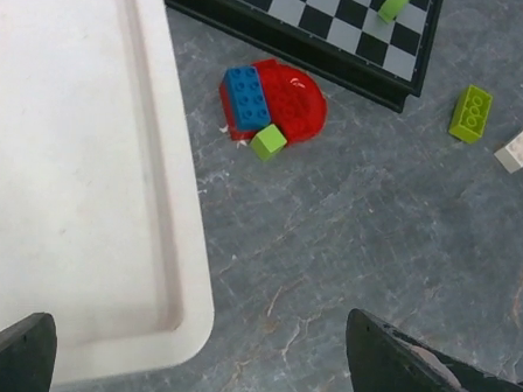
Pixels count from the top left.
- How far would my fingertips travel in a straight line to get to the white organiser tray near 53,209? [centimeters]
- I estimate 11.7 cm.
